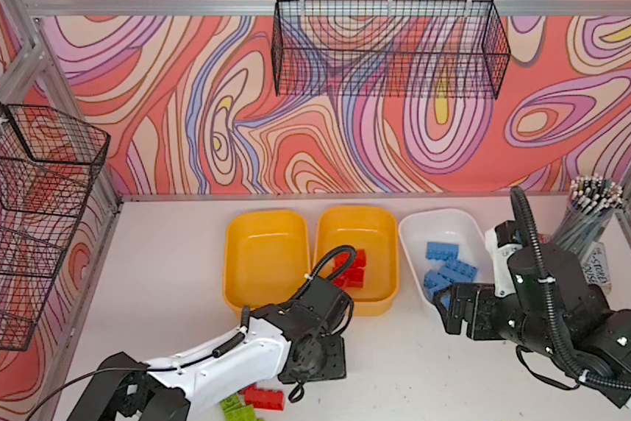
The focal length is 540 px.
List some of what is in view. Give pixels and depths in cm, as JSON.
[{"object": "blue lego", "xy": [435, 249], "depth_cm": 110.9}, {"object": "green lego", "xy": [235, 420], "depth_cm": 88.2}, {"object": "cup of pencils", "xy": [595, 199], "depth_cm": 96.6}]
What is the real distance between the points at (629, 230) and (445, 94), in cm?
53.6
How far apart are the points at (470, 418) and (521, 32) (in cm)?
70.7
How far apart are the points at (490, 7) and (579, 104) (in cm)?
33.6
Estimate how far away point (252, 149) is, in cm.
119.0
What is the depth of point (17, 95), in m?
0.860
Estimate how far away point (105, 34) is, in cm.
98.3
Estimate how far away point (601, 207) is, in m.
0.956
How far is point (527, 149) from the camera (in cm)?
119.9
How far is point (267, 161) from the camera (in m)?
1.215
